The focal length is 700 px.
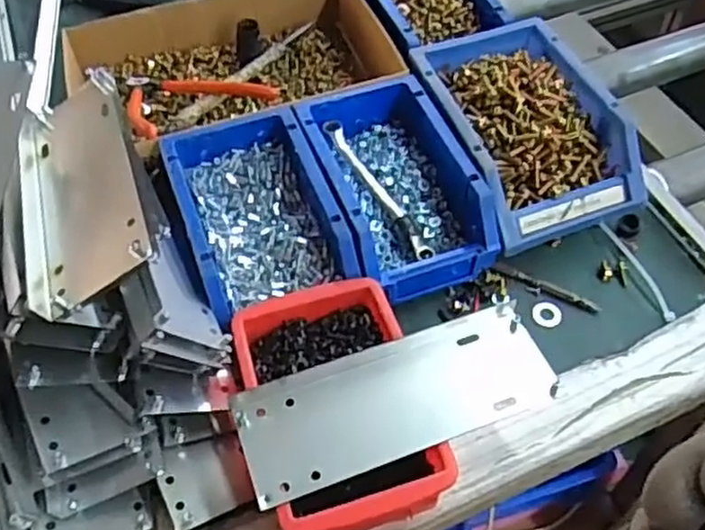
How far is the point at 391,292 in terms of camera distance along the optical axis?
0.484 meters

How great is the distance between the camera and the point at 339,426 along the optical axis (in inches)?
15.37

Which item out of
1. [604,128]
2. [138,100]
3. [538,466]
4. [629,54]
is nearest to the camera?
[538,466]

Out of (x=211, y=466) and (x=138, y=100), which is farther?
(x=138, y=100)

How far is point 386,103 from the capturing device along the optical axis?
1.855 ft

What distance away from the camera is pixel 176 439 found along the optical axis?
1.411 ft

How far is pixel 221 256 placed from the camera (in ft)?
1.570

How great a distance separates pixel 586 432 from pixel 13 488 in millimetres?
335

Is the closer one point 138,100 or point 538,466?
point 538,466

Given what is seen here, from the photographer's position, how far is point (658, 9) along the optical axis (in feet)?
4.416

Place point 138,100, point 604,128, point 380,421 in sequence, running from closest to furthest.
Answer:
point 380,421
point 604,128
point 138,100

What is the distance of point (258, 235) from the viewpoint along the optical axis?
19.66 inches

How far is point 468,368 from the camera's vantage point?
1.345 ft

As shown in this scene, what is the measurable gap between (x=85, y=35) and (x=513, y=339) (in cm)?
45.4

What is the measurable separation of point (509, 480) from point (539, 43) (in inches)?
14.03

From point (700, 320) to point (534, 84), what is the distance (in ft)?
0.698

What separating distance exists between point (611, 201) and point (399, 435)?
0.833ft

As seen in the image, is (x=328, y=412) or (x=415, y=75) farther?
(x=415, y=75)

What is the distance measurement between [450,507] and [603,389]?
0.437ft

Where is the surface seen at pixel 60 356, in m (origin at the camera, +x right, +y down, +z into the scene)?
(-0.164, 0.051, 0.400)

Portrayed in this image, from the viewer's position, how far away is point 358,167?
1.750ft

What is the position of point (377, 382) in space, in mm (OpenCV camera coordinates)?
(14, 67, 400)

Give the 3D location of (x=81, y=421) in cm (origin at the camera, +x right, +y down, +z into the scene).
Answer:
(-15.5, 8.9, 40.7)
